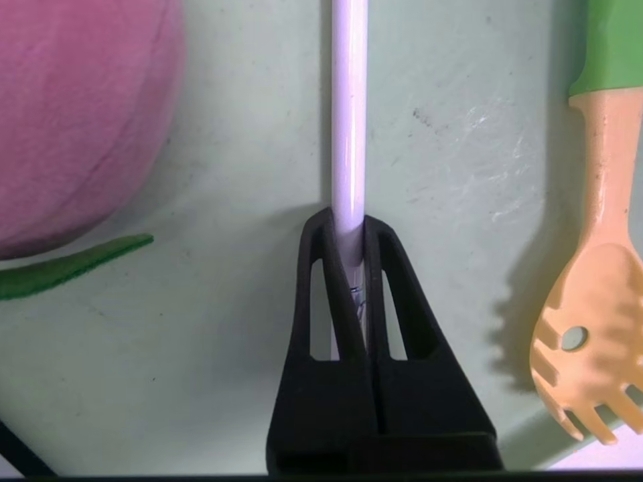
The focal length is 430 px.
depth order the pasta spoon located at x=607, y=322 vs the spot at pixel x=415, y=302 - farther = pasta spoon located at x=607, y=322
